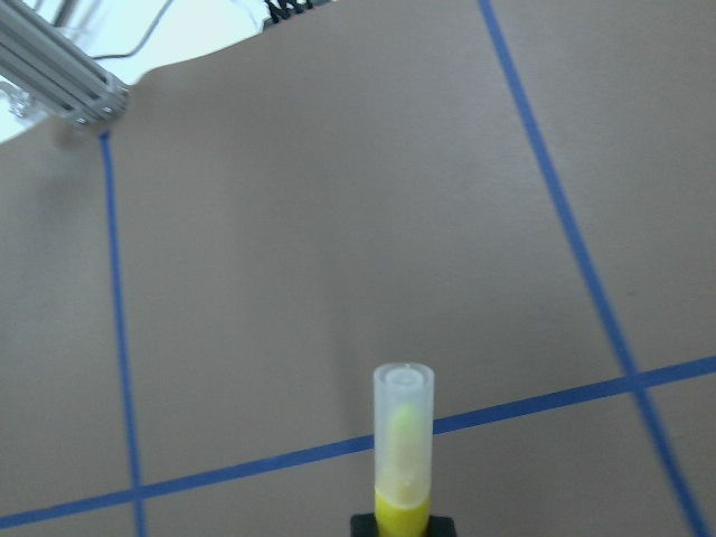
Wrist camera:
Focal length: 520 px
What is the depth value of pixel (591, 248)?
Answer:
I'd estimate 37.1 centimetres.
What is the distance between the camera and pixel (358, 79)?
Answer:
Maybe 46.5 centimetres.
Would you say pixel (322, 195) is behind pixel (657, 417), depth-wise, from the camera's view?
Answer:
Yes
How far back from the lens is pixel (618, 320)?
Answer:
Depth: 35.4 centimetres.
